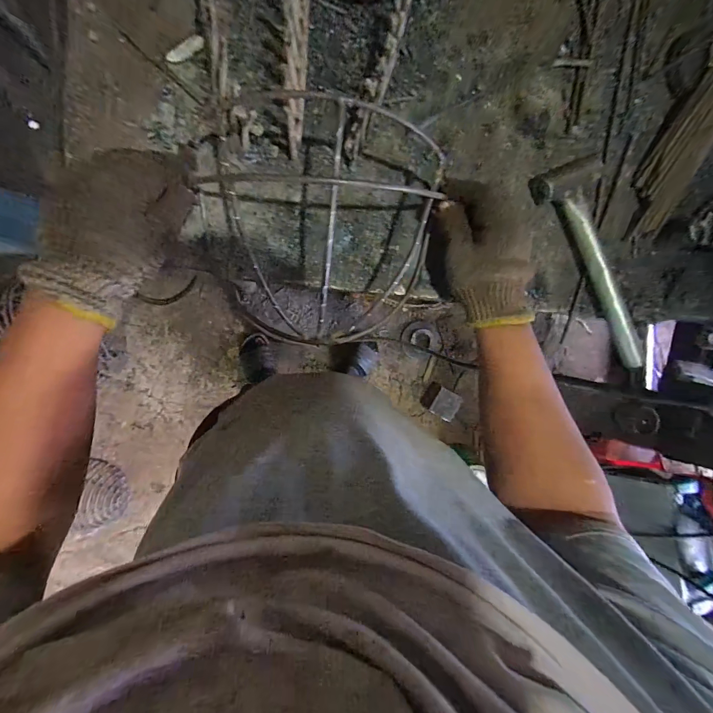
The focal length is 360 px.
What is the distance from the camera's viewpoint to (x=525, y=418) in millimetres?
335

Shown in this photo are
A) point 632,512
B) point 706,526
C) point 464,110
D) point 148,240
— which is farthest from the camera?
point 632,512

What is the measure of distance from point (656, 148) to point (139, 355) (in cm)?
131.9

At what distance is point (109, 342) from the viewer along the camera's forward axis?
1127mm

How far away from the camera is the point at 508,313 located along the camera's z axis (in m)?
0.346

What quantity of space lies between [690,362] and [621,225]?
2.855 ft

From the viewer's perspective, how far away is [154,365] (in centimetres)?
119.6

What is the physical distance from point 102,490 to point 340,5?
1.375 metres

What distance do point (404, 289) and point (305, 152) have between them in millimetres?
172

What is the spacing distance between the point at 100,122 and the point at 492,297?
38.8 centimetres

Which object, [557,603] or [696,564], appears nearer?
[557,603]

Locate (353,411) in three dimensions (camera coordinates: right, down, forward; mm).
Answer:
(-2, 48, 310)

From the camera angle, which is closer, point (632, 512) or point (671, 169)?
point (671, 169)

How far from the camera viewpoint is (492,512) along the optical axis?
0.288 m

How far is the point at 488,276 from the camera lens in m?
0.343

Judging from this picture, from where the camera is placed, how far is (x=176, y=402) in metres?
1.230

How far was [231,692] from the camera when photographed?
14.1cm

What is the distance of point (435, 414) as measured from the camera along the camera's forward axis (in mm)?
1253

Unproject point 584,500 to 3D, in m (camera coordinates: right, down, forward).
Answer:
(0.189, 0.119, 0.298)

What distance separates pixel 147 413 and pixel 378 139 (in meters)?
1.179

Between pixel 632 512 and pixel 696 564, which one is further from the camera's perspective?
pixel 632 512

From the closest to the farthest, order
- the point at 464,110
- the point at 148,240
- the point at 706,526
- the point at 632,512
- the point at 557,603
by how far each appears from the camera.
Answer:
the point at 557,603, the point at 148,240, the point at 464,110, the point at 706,526, the point at 632,512

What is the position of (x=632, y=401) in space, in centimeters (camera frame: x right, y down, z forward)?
(90.9, 14.9, 118.7)
